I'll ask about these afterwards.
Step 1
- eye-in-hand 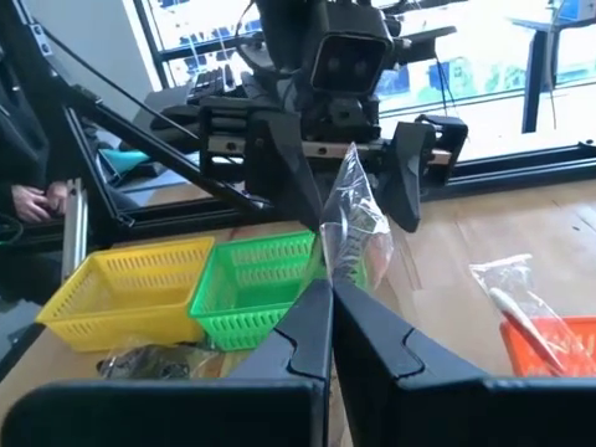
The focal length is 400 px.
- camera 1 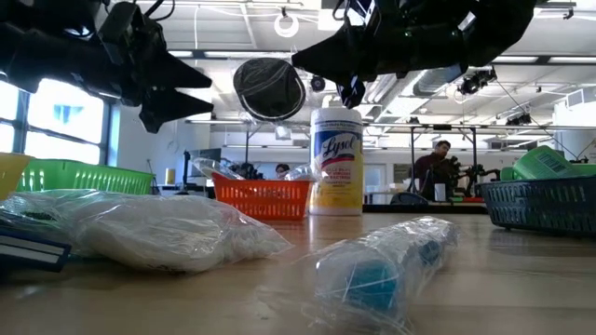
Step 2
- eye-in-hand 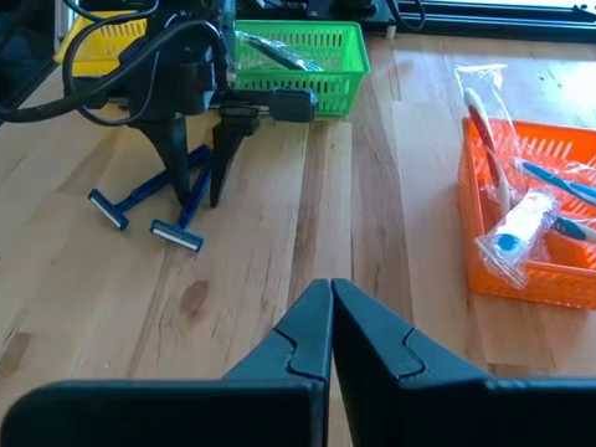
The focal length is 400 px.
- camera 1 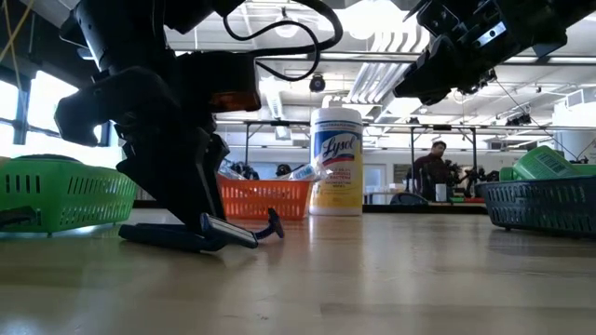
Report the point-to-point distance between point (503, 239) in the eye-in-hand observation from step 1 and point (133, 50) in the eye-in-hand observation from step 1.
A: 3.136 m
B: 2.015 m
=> A
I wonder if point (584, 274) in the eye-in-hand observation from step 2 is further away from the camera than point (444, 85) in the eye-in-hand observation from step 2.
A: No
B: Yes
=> A
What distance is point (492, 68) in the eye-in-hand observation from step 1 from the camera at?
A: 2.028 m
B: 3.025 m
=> B
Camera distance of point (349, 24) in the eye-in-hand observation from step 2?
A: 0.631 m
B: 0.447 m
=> B
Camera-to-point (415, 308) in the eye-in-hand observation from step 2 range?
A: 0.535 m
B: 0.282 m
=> B
